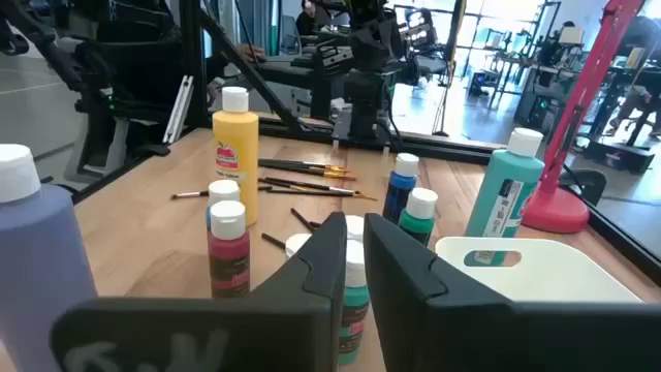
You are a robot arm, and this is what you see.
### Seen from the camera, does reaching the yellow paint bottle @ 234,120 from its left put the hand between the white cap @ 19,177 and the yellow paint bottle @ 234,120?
yes

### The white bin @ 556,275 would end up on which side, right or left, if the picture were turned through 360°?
right

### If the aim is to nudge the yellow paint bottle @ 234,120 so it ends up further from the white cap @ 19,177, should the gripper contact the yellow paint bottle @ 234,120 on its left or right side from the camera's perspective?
left

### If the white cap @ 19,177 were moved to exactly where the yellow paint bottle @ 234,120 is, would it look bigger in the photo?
no

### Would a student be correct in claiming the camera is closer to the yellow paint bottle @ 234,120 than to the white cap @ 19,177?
no

